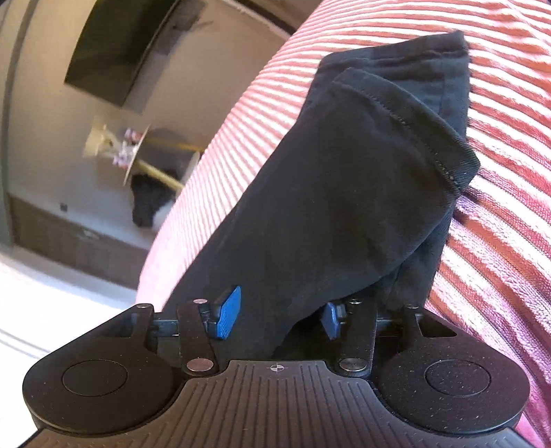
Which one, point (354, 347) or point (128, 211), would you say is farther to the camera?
point (128, 211)

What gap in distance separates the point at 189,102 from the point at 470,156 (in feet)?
6.605

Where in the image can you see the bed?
[500, 224]

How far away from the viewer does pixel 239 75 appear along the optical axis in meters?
1.643

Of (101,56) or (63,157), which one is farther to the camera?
(63,157)

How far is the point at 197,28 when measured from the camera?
1.332m

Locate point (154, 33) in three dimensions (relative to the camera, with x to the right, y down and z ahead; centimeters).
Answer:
(-78.5, -124.1, 122.3)

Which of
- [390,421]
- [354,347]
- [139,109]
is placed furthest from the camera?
[139,109]

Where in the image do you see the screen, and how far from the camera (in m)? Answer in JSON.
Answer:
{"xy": [126, 47], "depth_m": 1.234}

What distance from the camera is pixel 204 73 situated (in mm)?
1597

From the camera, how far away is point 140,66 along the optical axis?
1369 mm

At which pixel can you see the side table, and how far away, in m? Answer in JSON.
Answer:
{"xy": [137, 154], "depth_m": 1.640}

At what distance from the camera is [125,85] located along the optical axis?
1.434 metres

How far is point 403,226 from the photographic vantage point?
0.107 metres

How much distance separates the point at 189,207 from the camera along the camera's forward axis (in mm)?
476

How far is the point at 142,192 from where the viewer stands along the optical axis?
200.8cm

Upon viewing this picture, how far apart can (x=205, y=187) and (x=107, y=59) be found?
1711 millimetres

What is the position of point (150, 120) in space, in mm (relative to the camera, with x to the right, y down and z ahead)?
(-986, -825, 1783)

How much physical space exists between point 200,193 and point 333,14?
1.223ft

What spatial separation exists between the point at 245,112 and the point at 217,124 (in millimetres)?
1675
